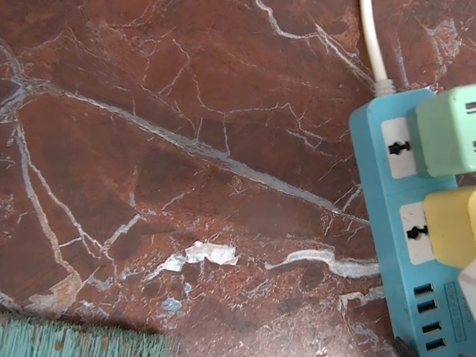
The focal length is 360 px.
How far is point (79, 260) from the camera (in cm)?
21.3
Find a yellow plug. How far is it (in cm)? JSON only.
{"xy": [471, 215], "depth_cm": 18.0}
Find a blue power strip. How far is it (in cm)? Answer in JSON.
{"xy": [432, 321], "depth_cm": 21.6}
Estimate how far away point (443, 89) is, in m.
0.262
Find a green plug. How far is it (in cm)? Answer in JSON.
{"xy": [457, 132], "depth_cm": 18.1}
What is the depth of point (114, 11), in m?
0.225
